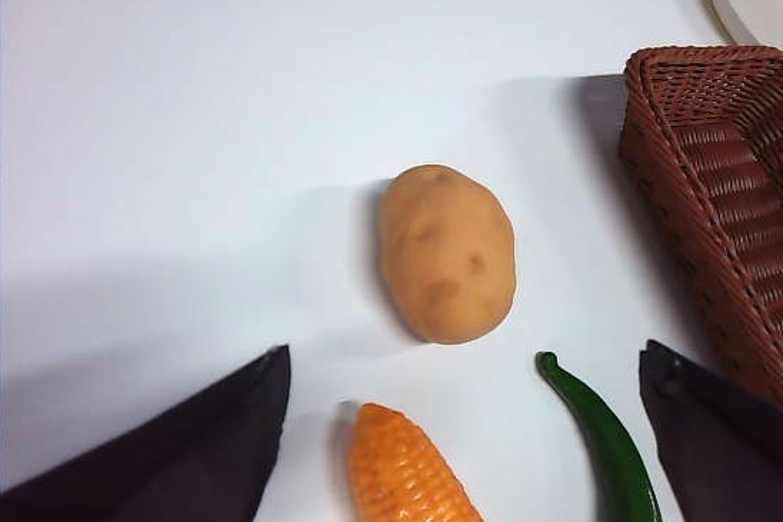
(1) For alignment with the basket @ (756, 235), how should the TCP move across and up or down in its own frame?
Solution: It's 8.1 in right and 3.6 in down in the gripper's frame.
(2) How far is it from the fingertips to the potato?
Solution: Something like 6.3 in.
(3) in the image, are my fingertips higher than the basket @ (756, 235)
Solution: No.
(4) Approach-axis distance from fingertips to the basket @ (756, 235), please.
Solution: It's 12.4 in.
